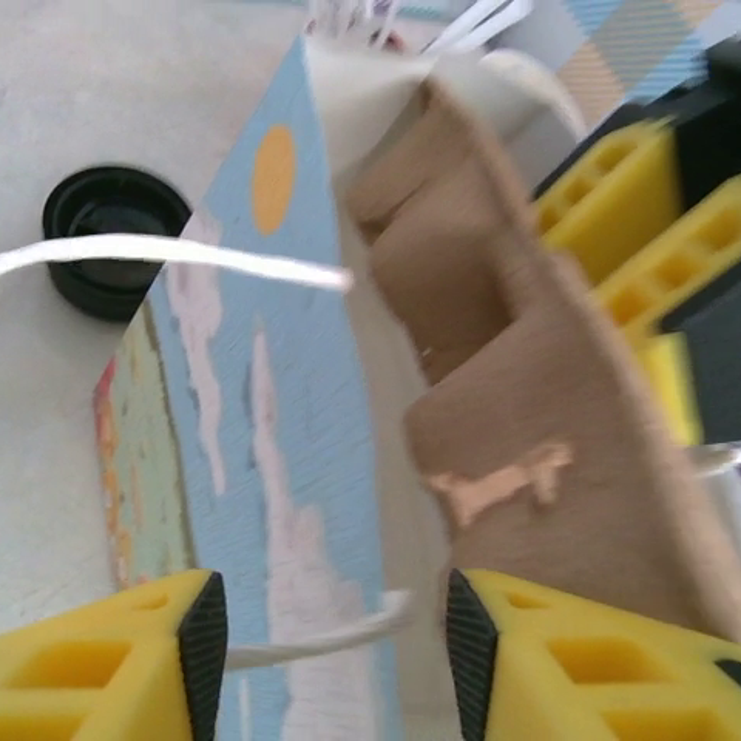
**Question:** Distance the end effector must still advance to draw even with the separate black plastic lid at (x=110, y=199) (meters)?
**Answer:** Looks like 0.323 m.

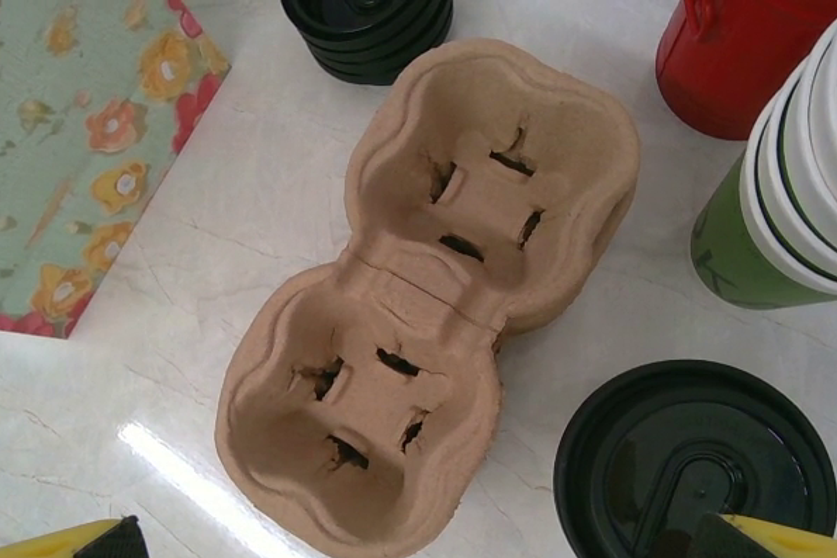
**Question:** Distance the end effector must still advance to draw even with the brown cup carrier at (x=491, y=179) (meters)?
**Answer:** Looks like 0.196 m.

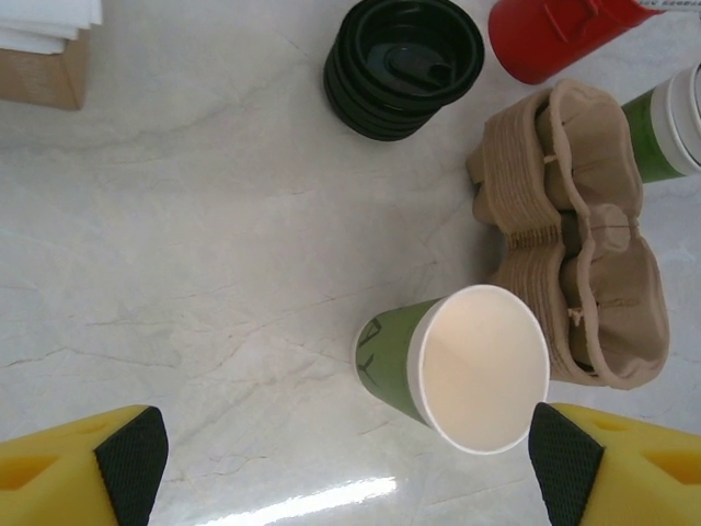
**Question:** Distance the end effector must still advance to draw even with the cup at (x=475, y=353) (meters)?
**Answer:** Looks like 0.136 m.

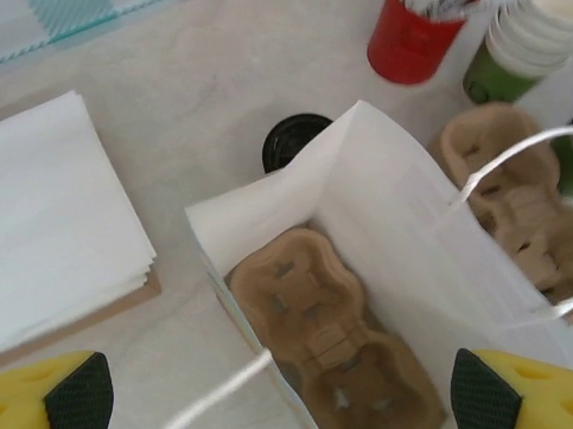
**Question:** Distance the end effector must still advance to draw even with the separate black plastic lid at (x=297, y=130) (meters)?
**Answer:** Looks like 0.396 m.

